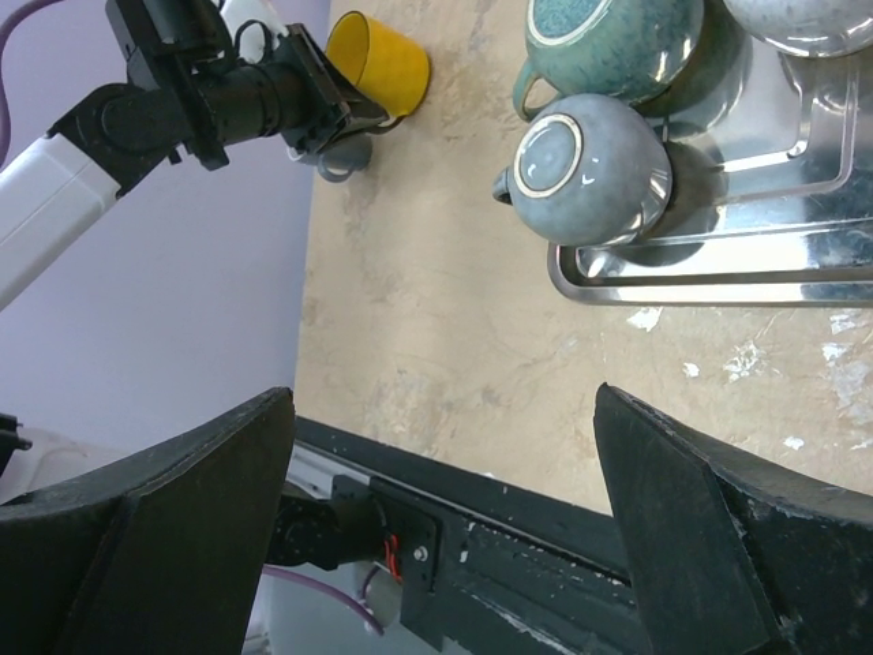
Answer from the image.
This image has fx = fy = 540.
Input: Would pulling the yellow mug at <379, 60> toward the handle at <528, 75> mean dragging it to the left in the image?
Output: No
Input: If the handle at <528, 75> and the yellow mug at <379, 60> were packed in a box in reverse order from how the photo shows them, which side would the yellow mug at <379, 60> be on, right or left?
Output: Right
